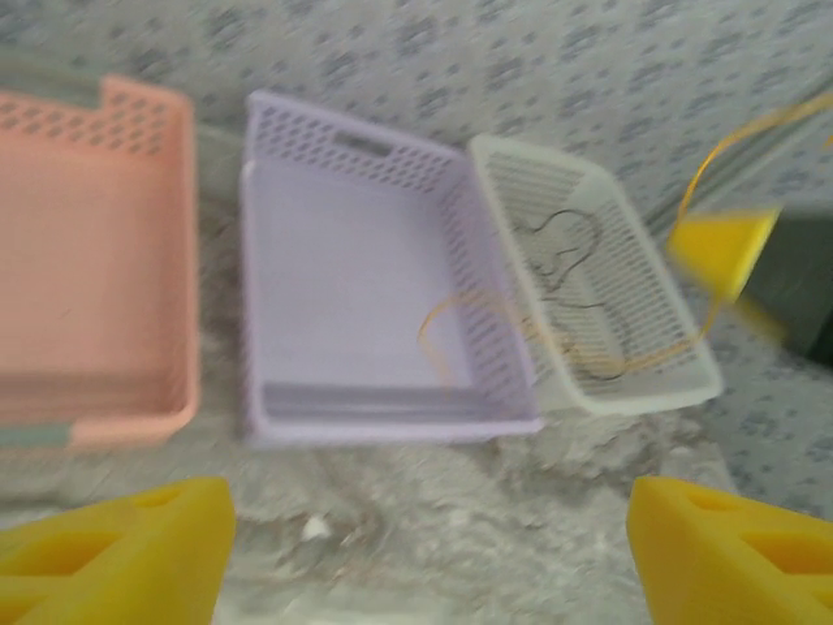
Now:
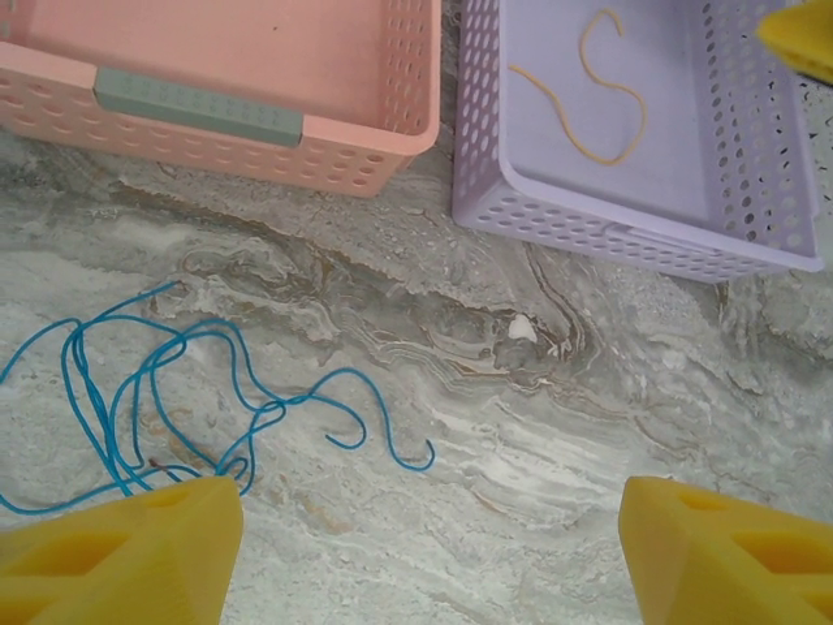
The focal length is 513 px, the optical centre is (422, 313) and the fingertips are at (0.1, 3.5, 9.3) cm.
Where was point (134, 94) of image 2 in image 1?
out of view
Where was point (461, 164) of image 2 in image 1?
[242, 398]
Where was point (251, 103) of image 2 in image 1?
[21, 427]
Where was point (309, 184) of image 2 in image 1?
[98, 451]
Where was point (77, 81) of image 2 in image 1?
out of view
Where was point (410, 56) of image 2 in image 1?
[177, 343]
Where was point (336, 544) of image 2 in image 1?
out of view
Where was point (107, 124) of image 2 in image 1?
out of view
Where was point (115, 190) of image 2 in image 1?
out of view
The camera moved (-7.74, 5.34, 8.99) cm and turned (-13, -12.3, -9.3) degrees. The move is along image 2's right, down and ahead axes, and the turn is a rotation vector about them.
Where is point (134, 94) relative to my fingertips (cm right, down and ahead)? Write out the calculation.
In image 1: out of view, so can't triangulate
Depth ≈ 20.0 cm
Right of the camera ≈ -11.4 cm
Down from the camera ≈ -8.7 cm
From the fingertips = (right, down, depth) − fingertips = (-11.4, -8.7, 20.0) − (0.1, 3.5, 9.3) = (-11.5, -12.2, 10.7) cm
Is that point where the fingertips would close? no
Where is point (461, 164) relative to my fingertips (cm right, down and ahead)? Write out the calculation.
In image 1: (242, 398)
Lens distortion: small
Without the rotation = (242, 398) rotated by (13, 12.3, 9.3) degrees = (358, 260)
Shift in x = 358 − 461 = -103 px
Pixels from centre = 358 − 422 = -64 px
Depth = (focal length × move right − pixels from centre × move ahead) ÷ shift = (513 × (-7.74) − (-64) × 8.99) ÷ (-103) = (-3970.62 − (-575.36)) ÷ (-103) = -3395.26 ÷ (-103) = 33.0 cm
Right of the camera = (x − centre x) × depth ÷ focal length = (461 − 422) × 33.0 ÷ 513 = 2.5 cm
Down from the camera = (y − centre y) × depth ÷ focal length = (164 − 313) × 33.0 ÷ 513 = -9.6 cm
From the fingertips = (right, down, depth) − fingertips = (2.5, -9.6, 33.0) − (0.1, 3.5, 9.3) = (2.4, -13.1, 23.7) cm
Is that point where the fingertips would close? no
